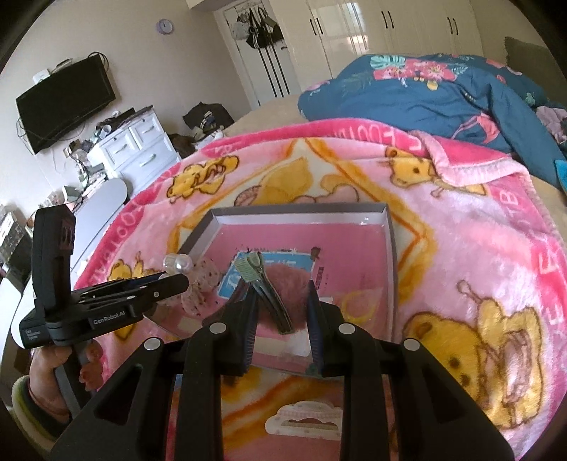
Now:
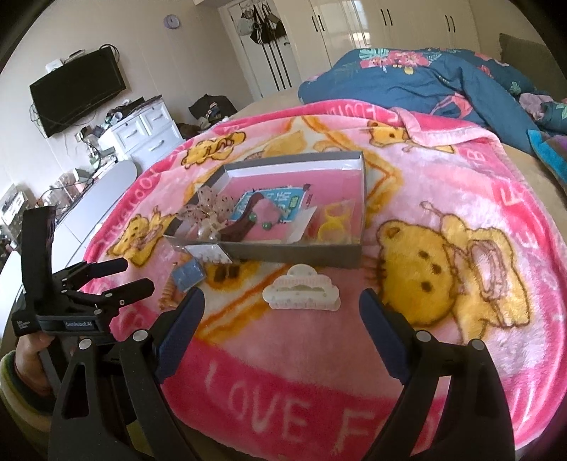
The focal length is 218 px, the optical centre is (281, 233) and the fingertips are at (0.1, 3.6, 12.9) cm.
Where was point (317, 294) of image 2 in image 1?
[329, 433]
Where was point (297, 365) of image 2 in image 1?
out of view
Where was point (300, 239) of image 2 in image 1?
[311, 352]
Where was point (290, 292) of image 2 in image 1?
[297, 428]
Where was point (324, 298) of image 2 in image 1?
[337, 437]
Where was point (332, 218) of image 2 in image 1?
[351, 319]
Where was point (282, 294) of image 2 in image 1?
[288, 429]
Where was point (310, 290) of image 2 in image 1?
[321, 426]
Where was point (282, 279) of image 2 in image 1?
[288, 410]
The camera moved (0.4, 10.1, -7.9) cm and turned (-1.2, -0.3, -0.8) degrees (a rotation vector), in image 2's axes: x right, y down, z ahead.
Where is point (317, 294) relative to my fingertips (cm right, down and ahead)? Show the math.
In image 1: (329, 433)
Lens distortion: too large to triangulate
Depth ≈ 19.8 cm
Right of the camera ≈ 3.3 cm
Down from the camera ≈ 5.8 cm
From the fingertips = (right, down, depth) - fingertips = (3.3, 5.8, 19.8) - (0.1, 3.6, 12.9) = (3.2, 2.2, 6.9) cm
Between the fingers? no
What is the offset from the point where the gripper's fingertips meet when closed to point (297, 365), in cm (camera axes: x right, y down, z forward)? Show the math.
In image 1: out of view, so can't triangulate
Depth ≈ 17.3 cm
Right of the camera ≈ 1.4 cm
Down from the camera ≈ 12.1 cm
From the fingertips = (right, down, depth) - fingertips = (1.4, 12.1, 17.3) - (0.1, 3.6, 12.9) = (1.3, 8.5, 4.4) cm
Between the fingers? no
